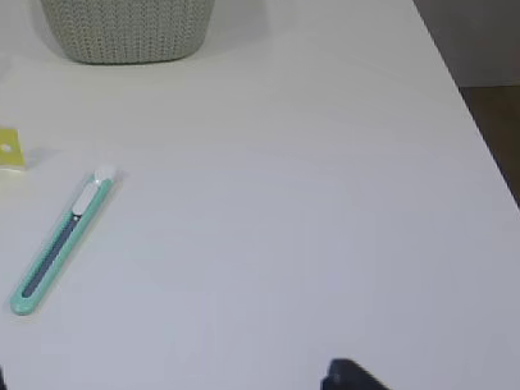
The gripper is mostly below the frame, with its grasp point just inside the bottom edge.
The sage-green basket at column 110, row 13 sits forty-eight centimetres from the camera.
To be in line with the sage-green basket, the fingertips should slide three centimetres to the left.
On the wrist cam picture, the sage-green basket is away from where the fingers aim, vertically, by four centimetres up.
